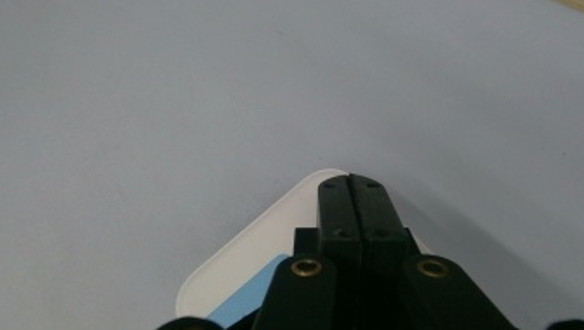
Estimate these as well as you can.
Query: Which is at a greater distance from the camera, the surface at (x=181, y=233) or the surface at (x=6, y=46)?
Result: The surface at (x=6, y=46).
Query: i need the depth for the surface at (x=96, y=316)
Result: About 15.2 cm.
Query: How far is the surface at (x=341, y=143) from where the picture was taken?
Result: About 15.7 cm.
Query: Let me check the distance from the surface at (x=517, y=134) to the surface at (x=6, y=46).
Result: About 30.2 cm.
Query: Tell me the distance from the viewpoint to the surface at (x=501, y=155).
Result: About 13.7 cm.
